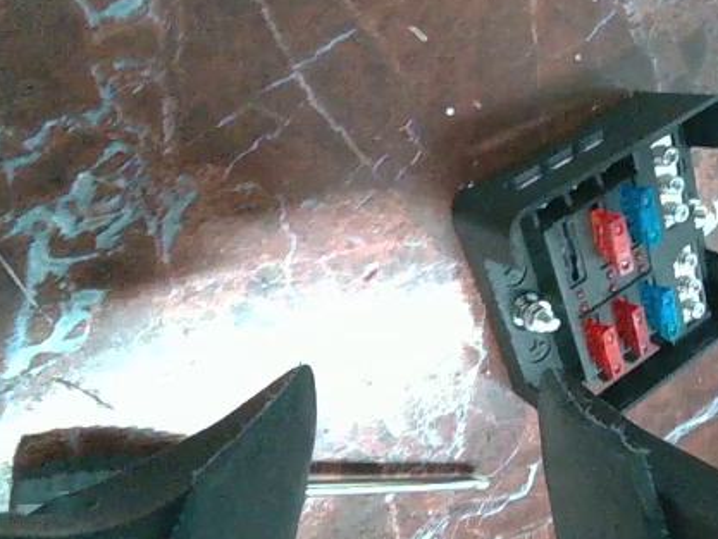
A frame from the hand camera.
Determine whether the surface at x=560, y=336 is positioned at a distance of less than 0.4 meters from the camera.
yes
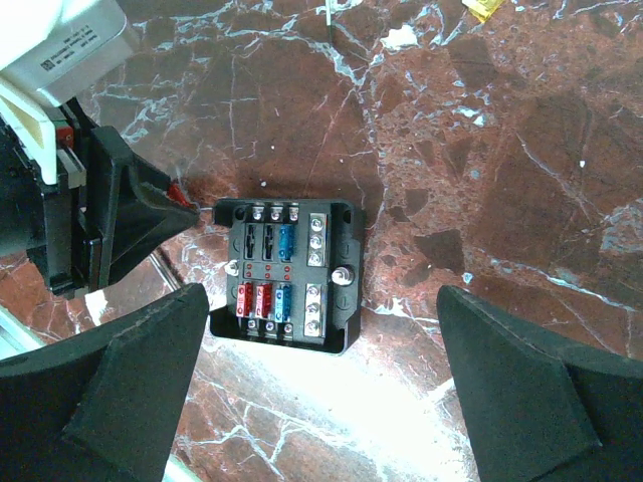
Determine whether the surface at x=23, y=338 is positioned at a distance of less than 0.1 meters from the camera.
no
